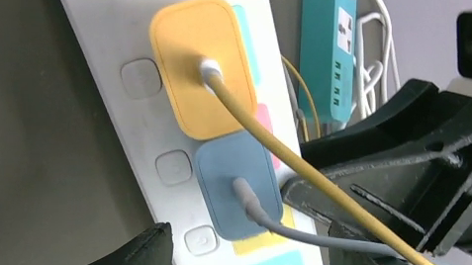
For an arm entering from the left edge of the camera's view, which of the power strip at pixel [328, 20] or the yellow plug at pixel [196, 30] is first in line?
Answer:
the yellow plug
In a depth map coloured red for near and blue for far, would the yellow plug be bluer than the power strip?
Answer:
no
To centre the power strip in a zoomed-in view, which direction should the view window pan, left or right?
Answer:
right
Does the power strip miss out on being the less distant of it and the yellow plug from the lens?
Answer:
yes
